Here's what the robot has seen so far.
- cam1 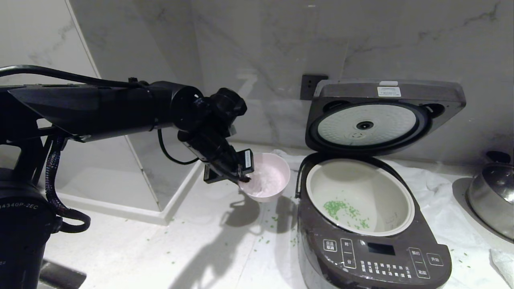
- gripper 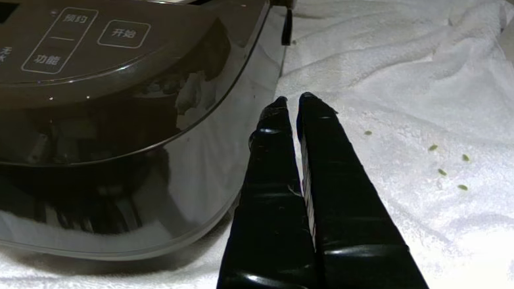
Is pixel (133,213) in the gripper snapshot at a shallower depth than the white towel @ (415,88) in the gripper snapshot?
yes
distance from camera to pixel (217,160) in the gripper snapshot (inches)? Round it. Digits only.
10
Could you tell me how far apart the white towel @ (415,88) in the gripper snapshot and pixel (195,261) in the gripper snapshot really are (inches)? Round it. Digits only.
12
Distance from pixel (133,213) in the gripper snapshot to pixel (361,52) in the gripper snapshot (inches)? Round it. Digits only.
14
